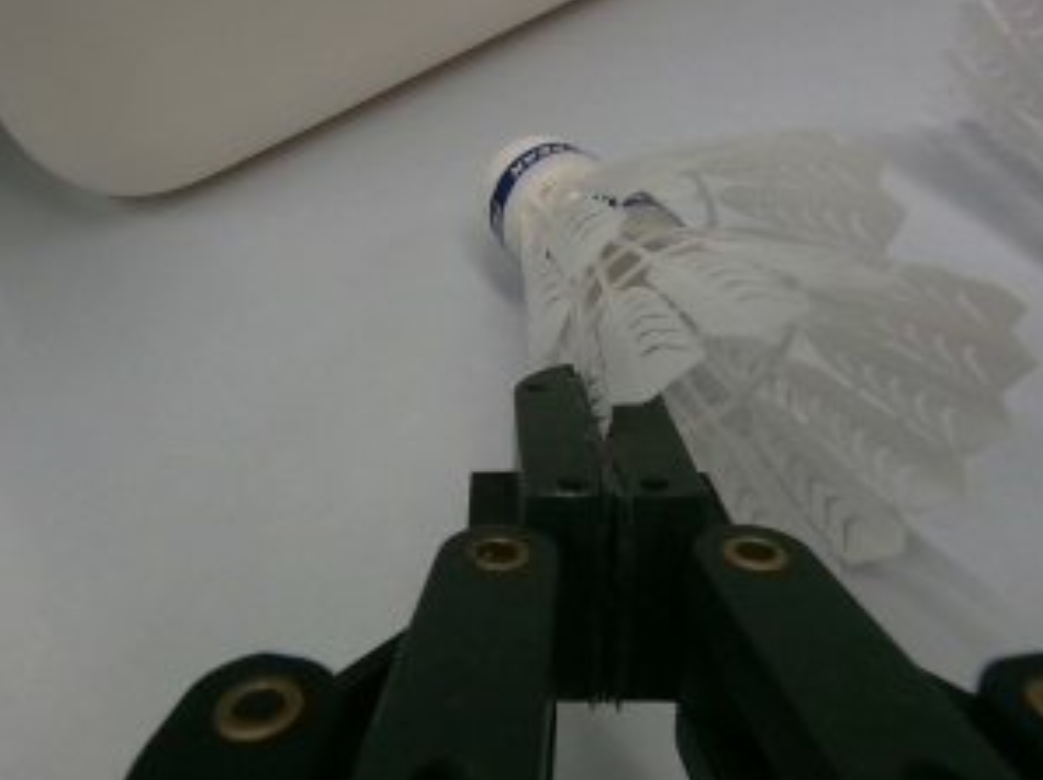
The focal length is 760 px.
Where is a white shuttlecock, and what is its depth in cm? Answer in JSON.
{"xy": [719, 285], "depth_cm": 8.8}
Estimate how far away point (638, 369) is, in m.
0.086
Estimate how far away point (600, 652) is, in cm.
7.7
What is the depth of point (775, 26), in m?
0.216
